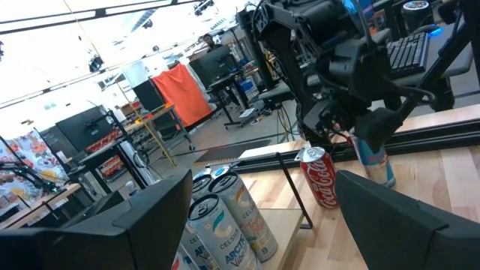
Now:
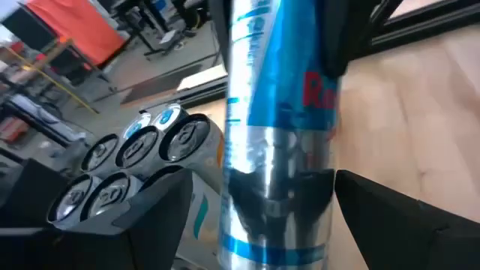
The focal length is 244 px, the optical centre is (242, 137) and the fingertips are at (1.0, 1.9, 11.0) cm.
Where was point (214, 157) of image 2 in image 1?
[234, 195]
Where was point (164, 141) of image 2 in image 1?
[212, 183]
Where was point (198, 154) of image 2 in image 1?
[226, 191]
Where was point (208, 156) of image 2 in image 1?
[231, 194]
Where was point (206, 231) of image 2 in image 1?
[220, 230]
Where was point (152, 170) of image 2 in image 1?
[202, 196]
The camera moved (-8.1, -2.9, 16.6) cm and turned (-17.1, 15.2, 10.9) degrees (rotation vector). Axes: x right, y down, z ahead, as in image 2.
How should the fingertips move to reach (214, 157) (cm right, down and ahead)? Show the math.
In image 1: (234, 195)
Lens distortion: small
Corrected for the turn = (234, 195) rotated by (17.1, -15.2, -10.9) degrees = (173, 129)
Shift in x = 173 - 214 = -41 px
Pixels from centre = 173 - 242 = -69 px
Depth = (focal length * move right - pixels from centre * move ahead) / shift = (244 * (-8.1) - (-69) * 16.6) / (-41) = (-1976.4 - (-1145.4)) / (-41) = -831 / (-41) = 20.3 cm
Right of the camera = (x - centre x) * depth / focal length = (214 - 242) * 20.3 / 244 = -2.3 cm
Down from the camera = (y - centre y) * depth / focal length = (157 - 137) * 20.3 / 244 = 1.7 cm
Offset = (right, down, depth) - fingertips = (-2.3, 1.7, 20.3) - (1.0, 1.9, 11.0) = (-3.3, -0.2, 9.3) cm
If I closed now, would that point be between the fingertips? no
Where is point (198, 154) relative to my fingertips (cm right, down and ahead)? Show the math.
In image 1: (226, 191)
Lens distortion: small
Corrected for the turn = (226, 191) rotated by (17.1, -15.2, -10.9) degrees = (163, 127)
Shift in x = 163 - 198 = -35 px
Pixels from centre = 163 - 242 = -79 px
Depth = (focal length * move right - pixels from centre * move ahead) / shift = (244 * (-8.1) - (-79) * 16.6) / (-35) = (-1976.4 - (-1311.4)) / (-35) = -665 / (-35) = 19.0 cm
Right of the camera = (x - centre x) * depth / focal length = (198 - 242) * 19.0 / 244 = -3.4 cm
Down from the camera = (y - centre y) * depth / focal length = (154 - 137) * 19.0 / 244 = 1.3 cm
Offset = (right, down, depth) - fingertips = (-3.4, 1.3, 19.0) - (1.0, 1.9, 11.0) = (-4.4, -0.6, 8.0) cm
If I closed now, would that point be between the fingertips? no
